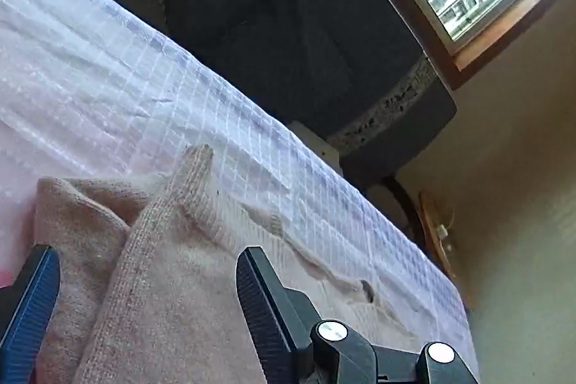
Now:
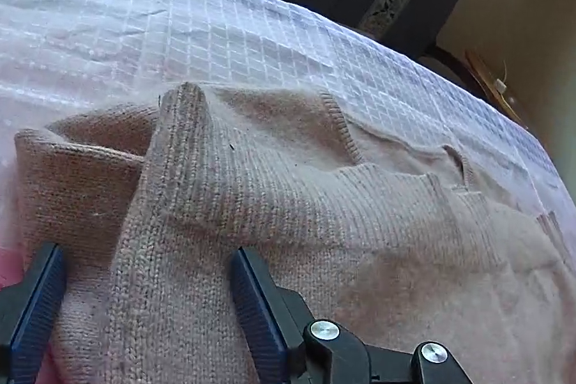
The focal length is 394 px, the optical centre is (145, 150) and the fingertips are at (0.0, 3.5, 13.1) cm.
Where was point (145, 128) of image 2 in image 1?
[136, 207]
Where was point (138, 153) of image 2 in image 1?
[128, 230]
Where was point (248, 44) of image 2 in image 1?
[228, 151]
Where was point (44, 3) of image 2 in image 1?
[77, 60]
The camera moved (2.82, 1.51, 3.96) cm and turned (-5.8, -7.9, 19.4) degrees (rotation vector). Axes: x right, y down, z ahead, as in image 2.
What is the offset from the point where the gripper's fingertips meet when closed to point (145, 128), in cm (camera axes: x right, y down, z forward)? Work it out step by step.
In image 1: (136, 207)
Lens distortion: small
With the camera's turn undone = (136, 207) rotated by (5.8, 7.9, -19.4) degrees = (202, 158)
Disparity in x = 202 − 145 = 57 px
Pixels from centre = 202 − 145 = 57 px
Depth = (focal length × move right − pixels from centre × move ahead) / disparity = (394 × 2.82 − 57 × 3.96) / 57 = (1111.08 − 225.72) / 57 = 885.36 / 57 = 15.5 cm
Right of the camera = (x − centre x) × depth / focal length = (145 − 145) × 15.5 / 394 = 0.0 cm
Down from the camera = (y − centre y) × depth / focal length = (128 − 150) × 15.5 / 394 = -0.9 cm
Offset = (right, down, depth) − fingertips = (0.0, -0.9, 15.5) − (0.0, 3.5, 13.1) = (0.0, -4.4, 2.4) cm
Between the fingers? no
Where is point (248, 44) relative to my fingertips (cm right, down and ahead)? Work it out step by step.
In image 1: (228, 151)
Lens distortion: too large to triangulate
Estimated depth ≈ 26.3 cm
Right of the camera ≈ 7.2 cm
Down from the camera ≈ -7.5 cm
Offset = (right, down, depth) − fingertips = (7.2, -7.5, 26.3) − (0.0, 3.5, 13.1) = (7.2, -11.0, 13.2) cm
Between the fingers? no
